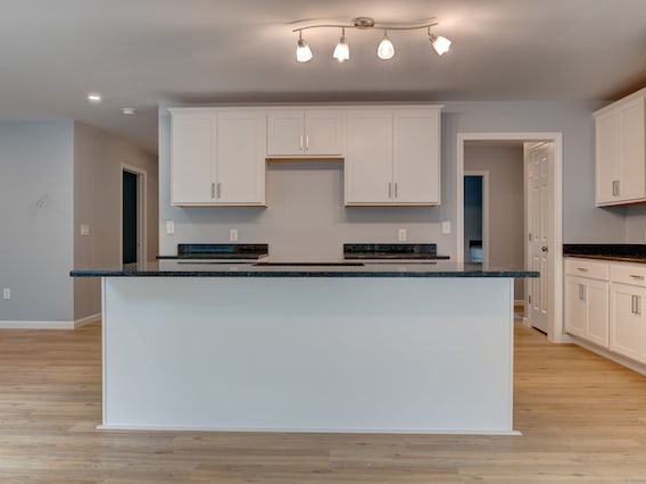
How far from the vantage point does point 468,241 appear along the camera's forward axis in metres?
8.10

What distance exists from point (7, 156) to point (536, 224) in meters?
5.88

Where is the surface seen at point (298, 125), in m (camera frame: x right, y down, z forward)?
(-0.22, -1.06, 4.44)

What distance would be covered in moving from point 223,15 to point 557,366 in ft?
11.4

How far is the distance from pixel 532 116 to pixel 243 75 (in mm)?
2731

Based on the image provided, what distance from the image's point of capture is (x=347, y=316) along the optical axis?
251cm

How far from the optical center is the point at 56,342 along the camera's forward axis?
472 centimetres

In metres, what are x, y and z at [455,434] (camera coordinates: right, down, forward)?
(0.67, 0.98, 2.49)

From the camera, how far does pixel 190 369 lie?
8.36ft

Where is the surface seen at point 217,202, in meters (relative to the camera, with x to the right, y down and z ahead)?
(-0.97, -0.36, 4.50)

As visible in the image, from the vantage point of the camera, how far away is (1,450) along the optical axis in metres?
2.33

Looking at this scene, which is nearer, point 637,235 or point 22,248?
point 637,235

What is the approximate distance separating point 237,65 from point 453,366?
8.52 feet

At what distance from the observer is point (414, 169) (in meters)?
4.42

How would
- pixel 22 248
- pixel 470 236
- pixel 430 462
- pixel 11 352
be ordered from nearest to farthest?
pixel 430 462, pixel 11 352, pixel 22 248, pixel 470 236

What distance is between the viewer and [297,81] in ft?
13.2

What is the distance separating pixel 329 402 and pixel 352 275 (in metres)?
0.74

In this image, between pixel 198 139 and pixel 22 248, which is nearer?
pixel 198 139

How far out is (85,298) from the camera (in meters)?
5.67

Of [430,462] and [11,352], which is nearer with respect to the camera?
[430,462]

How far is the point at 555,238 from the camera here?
468 cm

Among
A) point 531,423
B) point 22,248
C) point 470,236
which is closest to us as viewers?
point 531,423

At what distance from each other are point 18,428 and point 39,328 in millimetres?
3169
